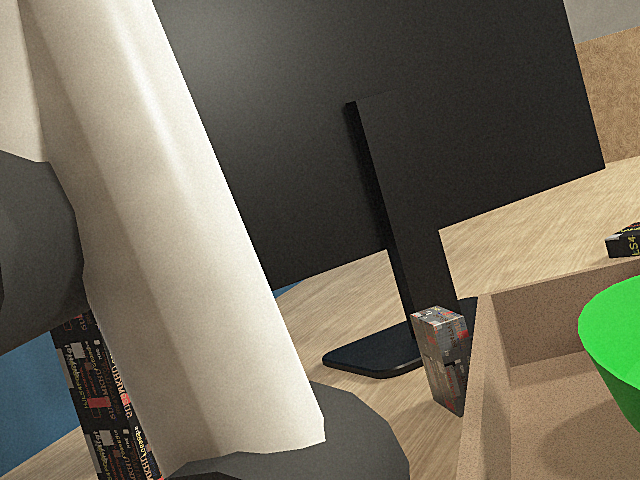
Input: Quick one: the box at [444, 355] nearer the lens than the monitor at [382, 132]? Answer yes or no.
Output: yes
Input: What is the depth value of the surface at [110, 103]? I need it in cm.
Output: around 47.4 centimetres
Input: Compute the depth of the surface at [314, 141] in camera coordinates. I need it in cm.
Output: around 113.5 centimetres
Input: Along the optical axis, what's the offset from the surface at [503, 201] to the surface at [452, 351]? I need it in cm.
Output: around -33.5 centimetres
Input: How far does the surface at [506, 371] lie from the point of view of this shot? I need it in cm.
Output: around 94.1 centimetres
